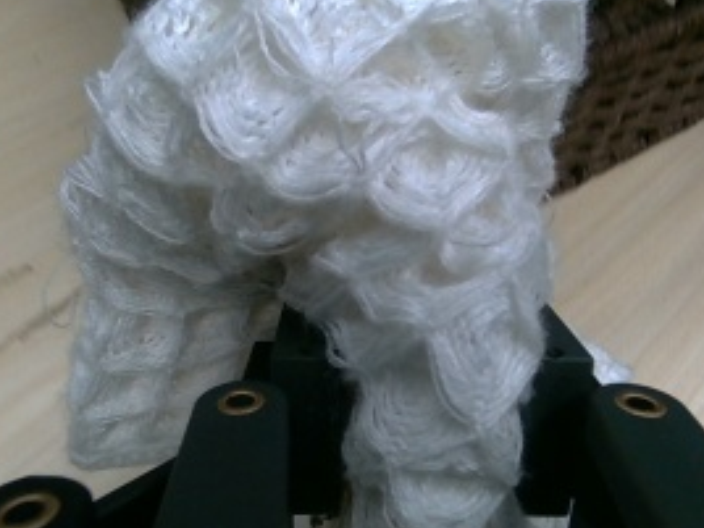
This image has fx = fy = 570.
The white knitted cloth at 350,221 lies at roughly 6.9 cm from the camera.
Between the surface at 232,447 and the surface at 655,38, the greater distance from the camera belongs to the surface at 655,38.
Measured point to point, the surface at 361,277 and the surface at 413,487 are 2.7 cm apart.
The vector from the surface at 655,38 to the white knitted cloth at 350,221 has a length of 17.9 cm.
